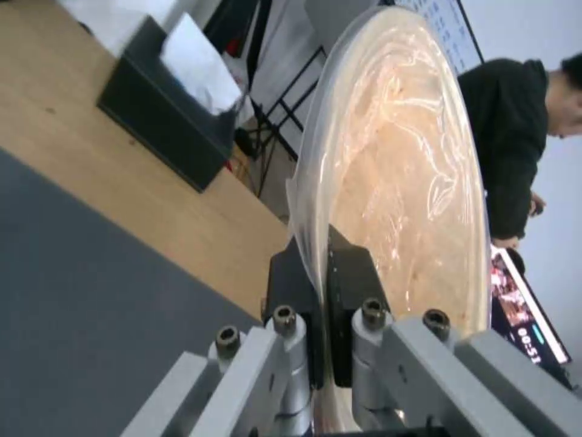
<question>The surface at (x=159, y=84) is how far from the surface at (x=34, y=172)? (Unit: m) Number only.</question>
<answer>0.194</answer>
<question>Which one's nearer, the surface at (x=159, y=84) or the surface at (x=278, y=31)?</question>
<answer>surface at (x=159, y=84)</answer>
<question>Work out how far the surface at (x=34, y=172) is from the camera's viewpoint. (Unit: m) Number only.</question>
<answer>0.359</answer>
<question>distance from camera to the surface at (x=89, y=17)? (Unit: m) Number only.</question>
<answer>0.526</answer>
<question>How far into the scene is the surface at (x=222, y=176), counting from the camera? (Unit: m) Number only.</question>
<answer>0.653</answer>
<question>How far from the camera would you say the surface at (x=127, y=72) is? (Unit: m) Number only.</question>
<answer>0.448</answer>
